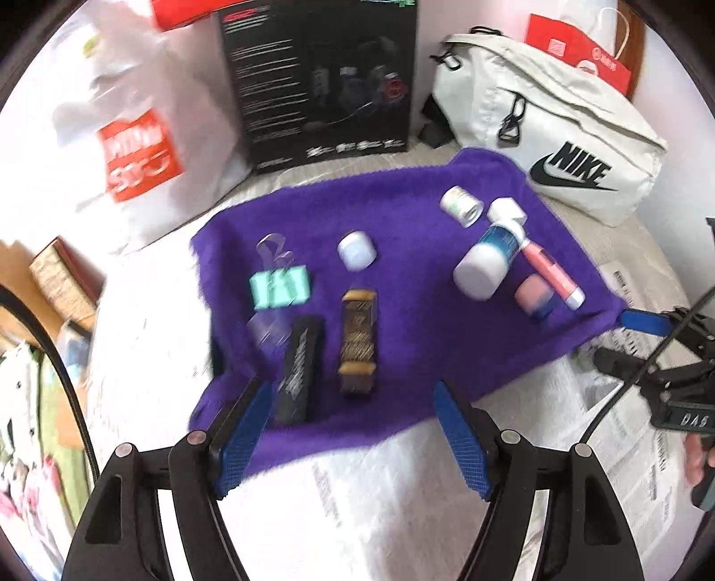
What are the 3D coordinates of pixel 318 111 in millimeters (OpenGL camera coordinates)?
(-40, 230, -255)

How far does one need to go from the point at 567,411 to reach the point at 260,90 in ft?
1.393

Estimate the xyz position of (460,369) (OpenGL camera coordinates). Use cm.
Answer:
(7.7, -4.2, -18.3)

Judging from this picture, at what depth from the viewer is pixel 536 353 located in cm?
15.1

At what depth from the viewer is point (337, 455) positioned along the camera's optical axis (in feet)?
0.537

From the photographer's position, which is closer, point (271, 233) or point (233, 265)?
point (233, 265)

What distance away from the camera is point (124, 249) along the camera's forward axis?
0.834ft

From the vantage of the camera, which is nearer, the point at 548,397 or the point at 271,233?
the point at 548,397

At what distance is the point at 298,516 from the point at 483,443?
14.4cm

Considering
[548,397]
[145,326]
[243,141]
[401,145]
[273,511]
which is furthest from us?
[401,145]

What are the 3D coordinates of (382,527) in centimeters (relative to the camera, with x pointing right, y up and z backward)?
(1.9, -14.1, -13.6)

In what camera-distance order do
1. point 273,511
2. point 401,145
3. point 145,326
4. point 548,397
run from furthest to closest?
point 401,145
point 145,326
point 548,397
point 273,511

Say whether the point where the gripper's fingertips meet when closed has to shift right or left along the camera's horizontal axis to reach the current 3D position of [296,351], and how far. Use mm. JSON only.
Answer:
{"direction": "left", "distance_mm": 38}

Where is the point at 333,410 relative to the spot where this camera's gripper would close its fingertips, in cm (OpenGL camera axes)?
(-1.3, -3.1, -4.1)

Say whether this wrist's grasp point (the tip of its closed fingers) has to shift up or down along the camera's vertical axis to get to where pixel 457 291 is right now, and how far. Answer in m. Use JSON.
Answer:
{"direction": "up", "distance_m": 0.050}

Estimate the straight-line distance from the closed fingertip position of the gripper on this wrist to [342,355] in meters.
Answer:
0.054

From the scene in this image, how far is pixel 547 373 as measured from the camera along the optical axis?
0.180 m

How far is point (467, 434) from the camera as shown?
0.242 ft

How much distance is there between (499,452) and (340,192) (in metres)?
0.243

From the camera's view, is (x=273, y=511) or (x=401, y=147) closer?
(x=273, y=511)

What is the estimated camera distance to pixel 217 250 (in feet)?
0.679

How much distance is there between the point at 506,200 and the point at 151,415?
389 millimetres

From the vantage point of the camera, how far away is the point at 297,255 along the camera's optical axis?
23.7 cm

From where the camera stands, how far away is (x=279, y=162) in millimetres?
306

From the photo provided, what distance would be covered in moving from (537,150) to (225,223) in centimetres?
35.8

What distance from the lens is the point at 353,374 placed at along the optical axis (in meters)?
0.175

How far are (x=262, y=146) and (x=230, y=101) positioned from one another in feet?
0.246
